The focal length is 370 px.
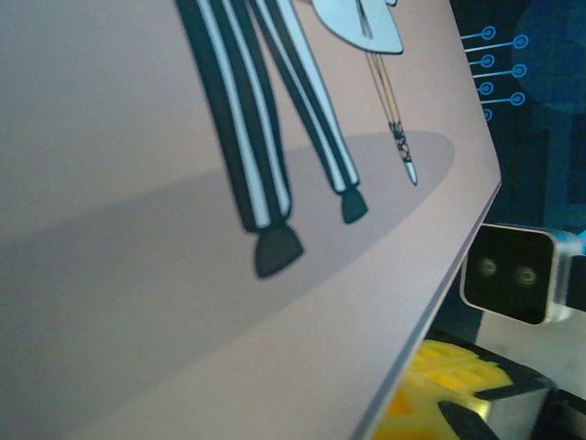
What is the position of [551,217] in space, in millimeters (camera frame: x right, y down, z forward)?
(357, -4, 513)

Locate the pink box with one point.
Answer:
(128, 307)

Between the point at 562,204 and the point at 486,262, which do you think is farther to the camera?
the point at 562,204

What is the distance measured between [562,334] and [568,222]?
0.430 m

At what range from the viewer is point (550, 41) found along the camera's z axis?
0.479 m

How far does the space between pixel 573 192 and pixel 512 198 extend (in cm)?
7.0

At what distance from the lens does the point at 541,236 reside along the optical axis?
160mm

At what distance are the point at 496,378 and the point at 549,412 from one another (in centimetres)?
3.2

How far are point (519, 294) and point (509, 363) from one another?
3.0cm

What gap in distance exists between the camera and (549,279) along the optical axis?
0.508 ft

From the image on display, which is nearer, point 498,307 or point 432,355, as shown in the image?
point 432,355

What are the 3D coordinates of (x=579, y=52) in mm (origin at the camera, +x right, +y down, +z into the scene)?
(360, -211, 466)

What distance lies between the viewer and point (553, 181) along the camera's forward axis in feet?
1.653

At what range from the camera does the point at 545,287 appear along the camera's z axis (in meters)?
0.156

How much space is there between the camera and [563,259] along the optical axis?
0.154 m

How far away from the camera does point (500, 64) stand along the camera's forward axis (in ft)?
1.677

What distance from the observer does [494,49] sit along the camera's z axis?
0.511 m
